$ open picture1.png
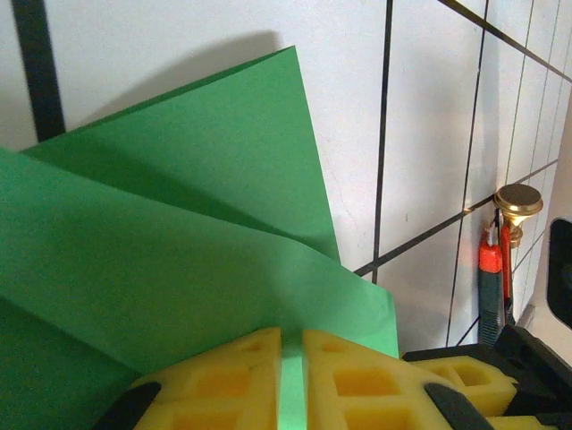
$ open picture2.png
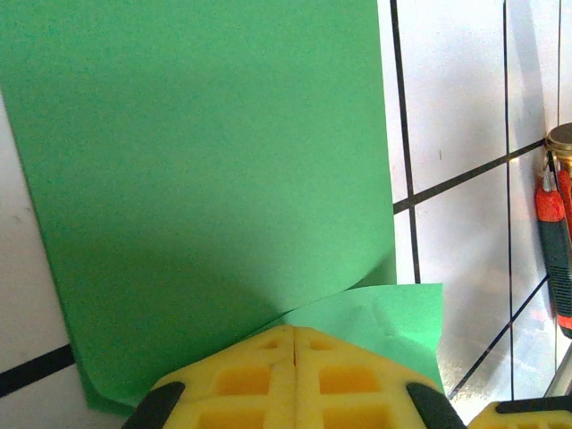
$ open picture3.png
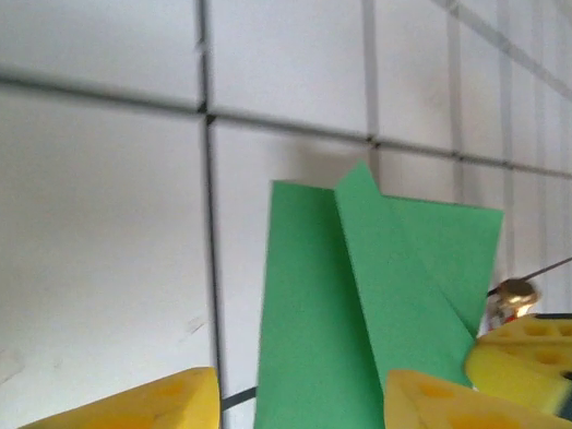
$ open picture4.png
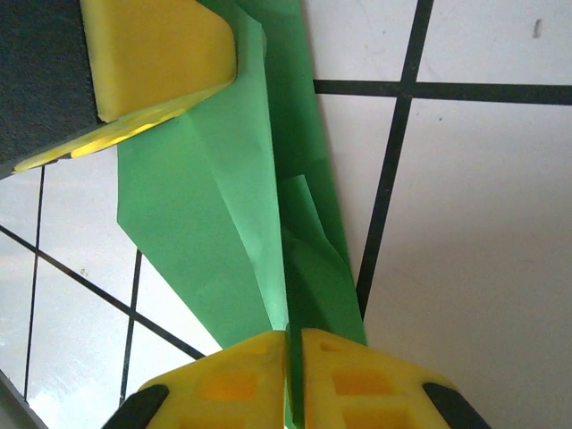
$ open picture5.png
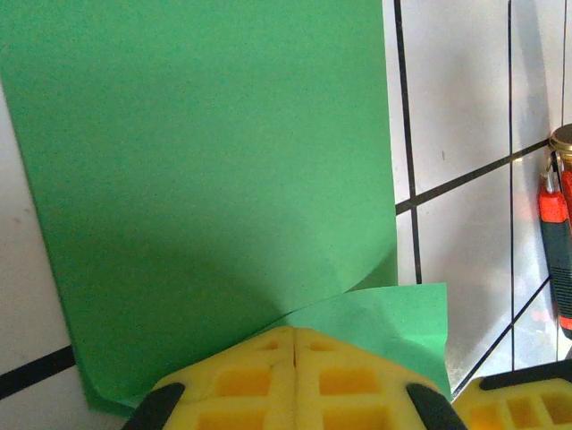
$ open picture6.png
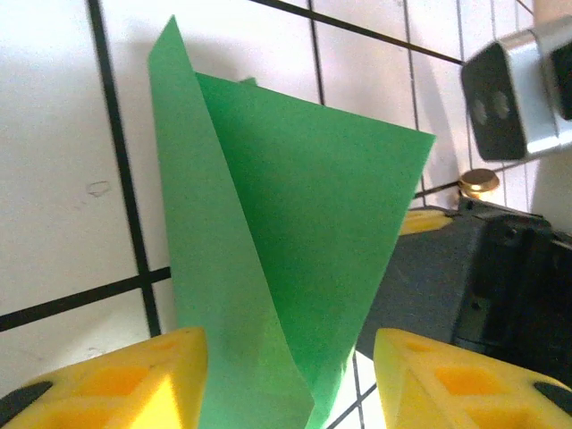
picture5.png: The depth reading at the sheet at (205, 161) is 7.7 centimetres.
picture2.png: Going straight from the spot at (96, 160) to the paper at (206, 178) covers 2.2 centimetres.
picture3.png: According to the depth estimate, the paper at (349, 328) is 17.7 centimetres from the camera.
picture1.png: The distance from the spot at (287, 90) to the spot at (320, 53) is 1.8 centimetres.
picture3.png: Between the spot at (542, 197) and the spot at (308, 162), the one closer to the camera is the spot at (308, 162).
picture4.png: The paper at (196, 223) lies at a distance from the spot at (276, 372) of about 7.4 centimetres.
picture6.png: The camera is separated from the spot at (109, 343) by 10.4 centimetres.
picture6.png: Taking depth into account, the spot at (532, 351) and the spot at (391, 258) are 5.1 centimetres apart.
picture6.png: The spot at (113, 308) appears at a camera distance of 10.5 centimetres.
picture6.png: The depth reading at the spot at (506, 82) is 11.5 centimetres.
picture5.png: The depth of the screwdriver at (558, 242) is 23.2 centimetres.
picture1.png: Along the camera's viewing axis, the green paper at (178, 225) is 6.6 centimetres out.
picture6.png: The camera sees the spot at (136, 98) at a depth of 11.1 centimetres.
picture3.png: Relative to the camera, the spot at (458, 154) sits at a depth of 28.8 centimetres.
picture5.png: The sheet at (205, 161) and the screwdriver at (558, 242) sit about 25.5 centimetres from each other.
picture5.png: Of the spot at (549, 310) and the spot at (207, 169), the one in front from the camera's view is the spot at (207, 169).
